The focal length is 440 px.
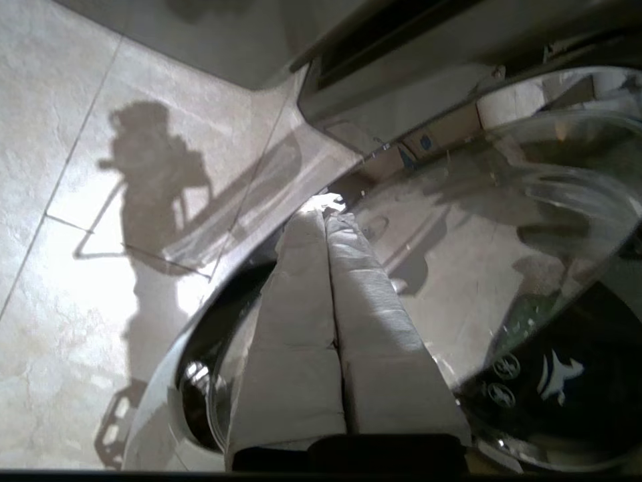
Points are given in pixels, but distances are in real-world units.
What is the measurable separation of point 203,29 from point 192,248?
1.361 ft

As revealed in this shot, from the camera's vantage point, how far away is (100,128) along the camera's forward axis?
813mm

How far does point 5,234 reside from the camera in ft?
2.498

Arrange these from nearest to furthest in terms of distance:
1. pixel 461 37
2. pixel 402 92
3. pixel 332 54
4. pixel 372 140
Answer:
pixel 461 37
pixel 402 92
pixel 332 54
pixel 372 140

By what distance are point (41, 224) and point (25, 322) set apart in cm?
19.1

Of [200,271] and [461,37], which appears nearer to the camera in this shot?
[461,37]

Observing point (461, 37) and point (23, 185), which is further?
point (23, 185)

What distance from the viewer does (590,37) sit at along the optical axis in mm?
420

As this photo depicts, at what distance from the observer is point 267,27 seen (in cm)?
62.5

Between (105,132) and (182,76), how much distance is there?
0.620 feet

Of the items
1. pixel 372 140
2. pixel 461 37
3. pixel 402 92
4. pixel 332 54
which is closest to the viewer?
pixel 461 37

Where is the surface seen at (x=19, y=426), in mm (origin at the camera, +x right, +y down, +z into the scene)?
(-588, 361, 787)

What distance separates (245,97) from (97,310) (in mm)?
531

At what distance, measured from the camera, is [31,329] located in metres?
0.786

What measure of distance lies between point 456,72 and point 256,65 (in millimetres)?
372

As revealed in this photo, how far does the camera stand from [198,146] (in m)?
0.883

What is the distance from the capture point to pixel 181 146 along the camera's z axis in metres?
0.870

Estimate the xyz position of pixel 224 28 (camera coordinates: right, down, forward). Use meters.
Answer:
(-0.152, -0.327, 0.662)

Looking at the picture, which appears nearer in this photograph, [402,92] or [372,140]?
[402,92]

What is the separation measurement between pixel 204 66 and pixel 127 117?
18.3cm

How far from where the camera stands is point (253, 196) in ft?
3.056

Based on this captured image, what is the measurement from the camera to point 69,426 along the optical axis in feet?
2.696

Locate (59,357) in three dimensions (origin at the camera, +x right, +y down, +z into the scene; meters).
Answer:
(-0.518, 0.230, 0.808)
